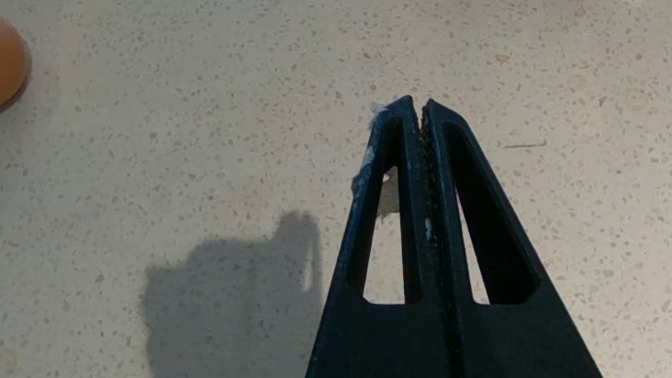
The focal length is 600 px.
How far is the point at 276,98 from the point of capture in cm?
36.6

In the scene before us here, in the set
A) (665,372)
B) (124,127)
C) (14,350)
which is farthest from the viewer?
(124,127)

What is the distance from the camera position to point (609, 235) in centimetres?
33.0

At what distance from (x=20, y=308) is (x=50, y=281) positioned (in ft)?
0.068

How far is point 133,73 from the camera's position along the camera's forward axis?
1.231 feet

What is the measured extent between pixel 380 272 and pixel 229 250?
3.38 inches

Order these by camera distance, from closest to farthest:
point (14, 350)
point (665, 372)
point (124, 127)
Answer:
point (665, 372) < point (14, 350) < point (124, 127)

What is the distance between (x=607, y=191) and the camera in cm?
33.8

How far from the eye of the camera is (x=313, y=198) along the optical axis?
345 millimetres

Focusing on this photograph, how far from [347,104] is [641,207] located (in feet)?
0.596

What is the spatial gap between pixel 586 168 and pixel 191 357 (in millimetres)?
245

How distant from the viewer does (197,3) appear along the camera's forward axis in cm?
38.9

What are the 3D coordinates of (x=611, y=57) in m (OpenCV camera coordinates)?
(0.174, -0.083, 0.363)

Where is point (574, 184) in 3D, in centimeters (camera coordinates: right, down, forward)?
(13.8, -0.3, 34.0)

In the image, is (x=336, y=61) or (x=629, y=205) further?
(x=336, y=61)

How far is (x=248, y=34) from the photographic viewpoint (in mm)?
380

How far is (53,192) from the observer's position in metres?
0.355

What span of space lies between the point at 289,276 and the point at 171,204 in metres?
0.082

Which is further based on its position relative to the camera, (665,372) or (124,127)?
(124,127)

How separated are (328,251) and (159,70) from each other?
0.158 metres

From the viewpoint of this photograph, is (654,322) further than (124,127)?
No

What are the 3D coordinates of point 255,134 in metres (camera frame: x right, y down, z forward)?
(-0.049, -0.034, 0.359)

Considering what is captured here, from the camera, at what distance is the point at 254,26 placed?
382 mm
